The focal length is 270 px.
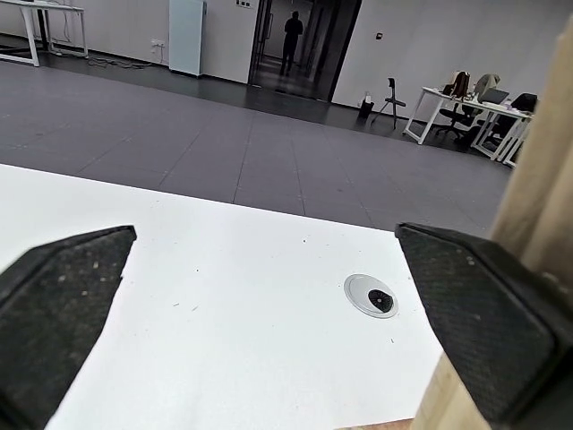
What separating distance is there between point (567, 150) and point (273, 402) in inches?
8.60

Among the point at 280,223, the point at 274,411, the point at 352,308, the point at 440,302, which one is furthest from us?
the point at 280,223

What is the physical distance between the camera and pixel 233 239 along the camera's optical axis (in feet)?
1.140

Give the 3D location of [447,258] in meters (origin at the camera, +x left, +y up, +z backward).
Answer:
(-0.042, -0.009, -0.068)

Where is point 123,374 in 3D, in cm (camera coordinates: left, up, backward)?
(11.5, -11.2, -20.0)

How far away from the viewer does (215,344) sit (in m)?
0.231

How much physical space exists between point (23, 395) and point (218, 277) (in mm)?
244

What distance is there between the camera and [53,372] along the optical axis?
2.33 inches

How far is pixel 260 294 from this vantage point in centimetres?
28.6

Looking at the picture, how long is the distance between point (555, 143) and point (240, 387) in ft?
0.744

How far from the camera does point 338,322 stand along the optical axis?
0.905 ft

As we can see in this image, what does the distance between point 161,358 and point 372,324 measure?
20.1 centimetres

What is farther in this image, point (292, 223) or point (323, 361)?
point (292, 223)

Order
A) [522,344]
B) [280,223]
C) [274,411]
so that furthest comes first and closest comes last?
[280,223], [274,411], [522,344]

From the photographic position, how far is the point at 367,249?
1.279 ft

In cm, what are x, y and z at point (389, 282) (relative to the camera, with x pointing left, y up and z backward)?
(-14.0, -7.6, -34.4)

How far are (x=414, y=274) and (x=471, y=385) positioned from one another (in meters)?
0.031

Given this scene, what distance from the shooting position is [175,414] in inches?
7.36

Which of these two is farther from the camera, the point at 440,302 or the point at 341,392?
the point at 341,392

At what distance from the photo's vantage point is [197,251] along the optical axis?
32.0 cm

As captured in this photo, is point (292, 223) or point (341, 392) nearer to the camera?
point (341, 392)

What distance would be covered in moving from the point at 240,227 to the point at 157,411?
0.224m

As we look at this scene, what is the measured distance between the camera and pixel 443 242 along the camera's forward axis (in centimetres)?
7.0
